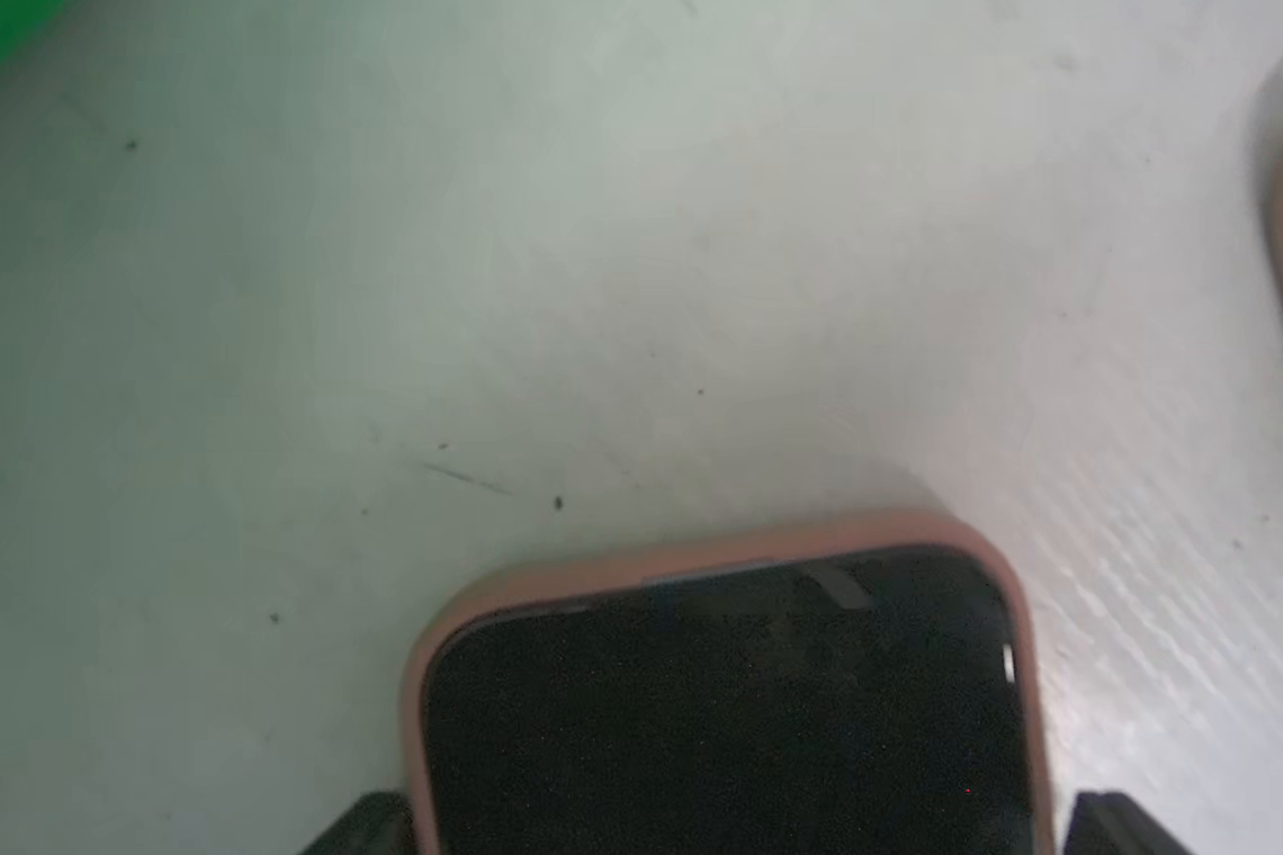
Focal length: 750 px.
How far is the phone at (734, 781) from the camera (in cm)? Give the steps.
True size: about 7.7 cm
Opposite edges: (414, 809), (1044, 754)
Size in the image = sqrt((1044 - 414)^2 + (809 - 754)^2) = 632 px
Distance = focal length * true size / size in the image = 750 * 7.7 / 632 = 9.1 cm
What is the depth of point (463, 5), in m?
0.10
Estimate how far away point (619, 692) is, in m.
0.09
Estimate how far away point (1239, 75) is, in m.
0.10
